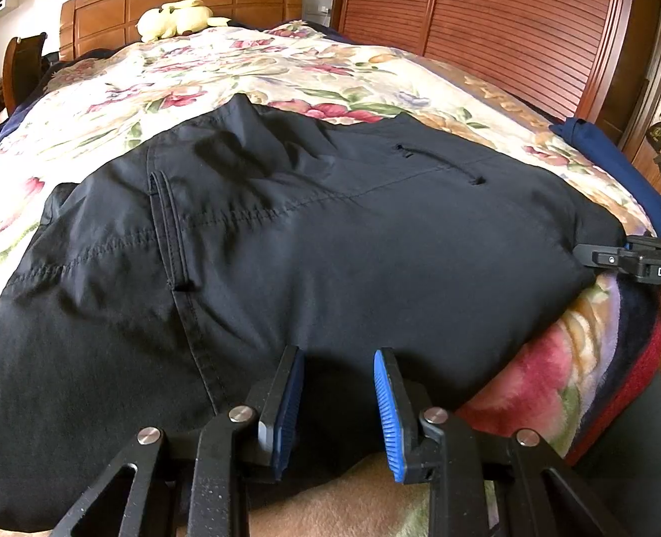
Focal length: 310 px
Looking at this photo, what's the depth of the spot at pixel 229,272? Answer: That's 5.7 inches.
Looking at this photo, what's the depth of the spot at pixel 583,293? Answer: That's 7.2 inches.
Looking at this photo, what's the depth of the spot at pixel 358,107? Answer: That's 17.8 inches.
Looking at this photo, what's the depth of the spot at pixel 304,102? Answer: That's 17.5 inches.
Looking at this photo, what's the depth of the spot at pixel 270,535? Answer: That's 3.1 inches.
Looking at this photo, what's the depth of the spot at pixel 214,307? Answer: That's 5.2 inches.
